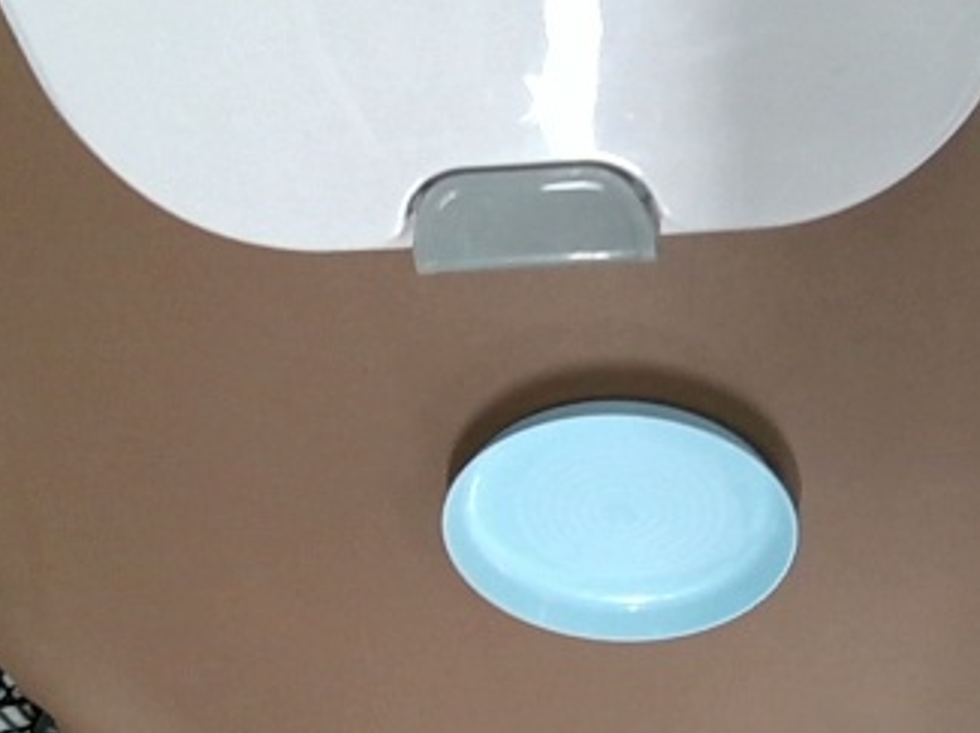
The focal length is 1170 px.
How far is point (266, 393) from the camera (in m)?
0.575
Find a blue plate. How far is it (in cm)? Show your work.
Location: (613, 520)
Opposite edges: (444, 521), (797, 521)
Apparent size = 797 - 444 = 353 px
Real size ≈ 18.7 cm
Depth = focal length * real size / apparent size = 1170 * 18.7 / 353 = 62.0 cm
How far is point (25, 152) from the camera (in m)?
0.474
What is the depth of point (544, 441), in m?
0.585
